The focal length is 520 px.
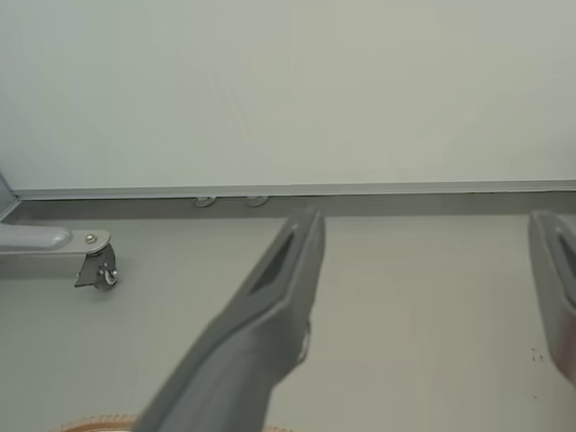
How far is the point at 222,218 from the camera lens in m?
0.904

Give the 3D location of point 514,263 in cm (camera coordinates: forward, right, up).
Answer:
(67.9, 31.5, -6.8)

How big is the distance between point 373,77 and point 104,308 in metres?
0.497

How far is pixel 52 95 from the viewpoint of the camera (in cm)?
80.4

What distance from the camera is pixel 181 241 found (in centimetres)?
88.4

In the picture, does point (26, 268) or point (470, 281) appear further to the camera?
point (26, 268)

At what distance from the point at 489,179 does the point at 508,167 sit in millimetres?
33

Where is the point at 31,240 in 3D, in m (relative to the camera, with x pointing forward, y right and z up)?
(0.822, -0.353, -0.032)

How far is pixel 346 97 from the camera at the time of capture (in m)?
0.687

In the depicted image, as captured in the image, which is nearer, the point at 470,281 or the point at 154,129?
the point at 470,281

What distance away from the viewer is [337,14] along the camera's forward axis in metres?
0.618

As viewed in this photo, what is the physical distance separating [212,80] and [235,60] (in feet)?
0.154

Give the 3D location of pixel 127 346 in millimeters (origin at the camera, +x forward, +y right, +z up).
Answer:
(738, -201, -168)

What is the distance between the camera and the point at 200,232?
89.0cm

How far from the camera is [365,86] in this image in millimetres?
668

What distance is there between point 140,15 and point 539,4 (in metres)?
0.495

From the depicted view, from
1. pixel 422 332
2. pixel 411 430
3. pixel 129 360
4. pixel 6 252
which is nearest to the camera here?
pixel 411 430

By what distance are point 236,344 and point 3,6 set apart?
0.792 m

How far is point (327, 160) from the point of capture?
75.9 centimetres

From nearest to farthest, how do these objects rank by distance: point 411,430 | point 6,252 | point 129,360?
1. point 411,430
2. point 129,360
3. point 6,252

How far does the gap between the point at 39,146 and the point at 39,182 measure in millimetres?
73

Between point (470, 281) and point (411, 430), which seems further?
point (470, 281)

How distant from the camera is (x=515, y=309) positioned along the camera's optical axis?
623 millimetres
